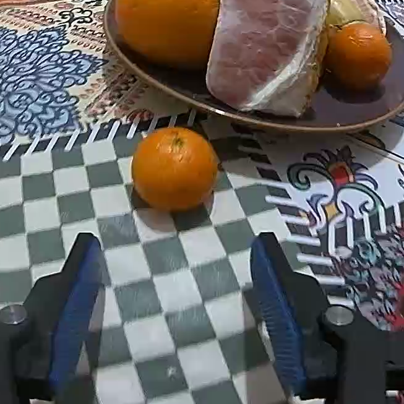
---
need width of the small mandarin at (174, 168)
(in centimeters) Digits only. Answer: 3.3
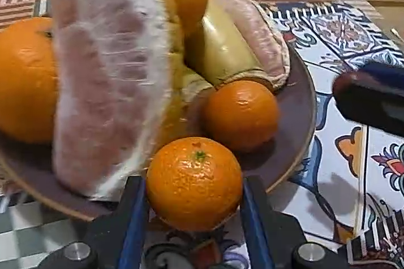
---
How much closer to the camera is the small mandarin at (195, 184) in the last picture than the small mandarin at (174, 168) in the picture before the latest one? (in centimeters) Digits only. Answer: 3.3
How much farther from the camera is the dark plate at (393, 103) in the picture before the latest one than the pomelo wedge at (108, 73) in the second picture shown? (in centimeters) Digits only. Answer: 4.9
